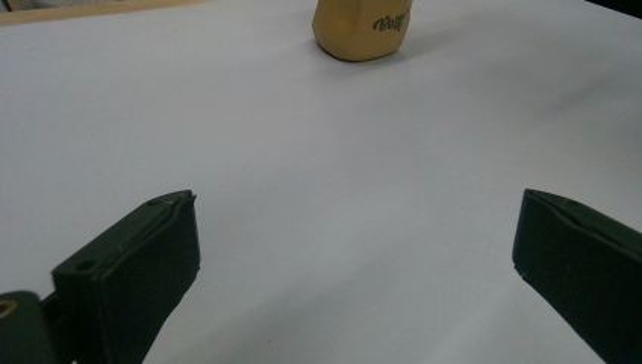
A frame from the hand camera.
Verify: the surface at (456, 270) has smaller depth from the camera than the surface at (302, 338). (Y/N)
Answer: N
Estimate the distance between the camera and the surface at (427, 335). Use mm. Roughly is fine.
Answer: 131mm
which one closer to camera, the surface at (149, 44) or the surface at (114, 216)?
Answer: The surface at (114, 216)
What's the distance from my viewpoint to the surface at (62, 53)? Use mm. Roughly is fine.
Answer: 252mm
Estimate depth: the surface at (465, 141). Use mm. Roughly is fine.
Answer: 222mm
